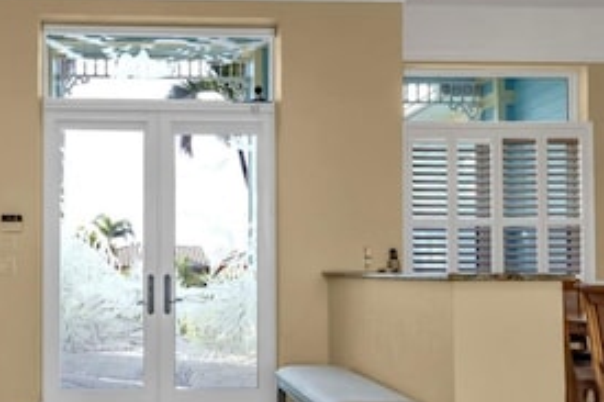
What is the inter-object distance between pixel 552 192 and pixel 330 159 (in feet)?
8.49

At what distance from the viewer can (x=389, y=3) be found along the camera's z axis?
477cm

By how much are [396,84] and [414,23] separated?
1494mm

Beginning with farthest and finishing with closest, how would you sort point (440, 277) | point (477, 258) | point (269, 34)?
point (477, 258) → point (269, 34) → point (440, 277)

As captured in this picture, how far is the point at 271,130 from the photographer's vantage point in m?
4.55

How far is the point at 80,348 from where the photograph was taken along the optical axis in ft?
13.3

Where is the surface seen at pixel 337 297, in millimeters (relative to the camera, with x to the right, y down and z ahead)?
(213, 697, 4240)

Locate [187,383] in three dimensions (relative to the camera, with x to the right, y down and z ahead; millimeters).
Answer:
(-867, 1374, 4234)

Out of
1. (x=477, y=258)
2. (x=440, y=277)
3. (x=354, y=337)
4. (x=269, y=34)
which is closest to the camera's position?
(x=440, y=277)

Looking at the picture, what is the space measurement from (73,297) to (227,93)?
1.94m

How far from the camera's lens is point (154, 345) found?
13.7 feet

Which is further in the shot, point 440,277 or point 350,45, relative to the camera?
point 350,45

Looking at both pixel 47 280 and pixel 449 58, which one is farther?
pixel 449 58

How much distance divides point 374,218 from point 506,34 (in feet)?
8.55

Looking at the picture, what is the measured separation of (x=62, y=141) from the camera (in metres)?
4.19

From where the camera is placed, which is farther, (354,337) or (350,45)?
(350,45)

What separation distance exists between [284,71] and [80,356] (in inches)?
103

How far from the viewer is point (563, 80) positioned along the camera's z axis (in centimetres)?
642

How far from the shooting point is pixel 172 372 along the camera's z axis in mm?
4204

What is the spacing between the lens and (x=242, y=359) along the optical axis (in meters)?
4.34

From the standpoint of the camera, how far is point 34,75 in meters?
4.06

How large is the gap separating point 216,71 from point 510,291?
278 centimetres

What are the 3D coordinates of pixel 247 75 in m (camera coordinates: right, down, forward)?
(-0.46, -0.95, 4.67)
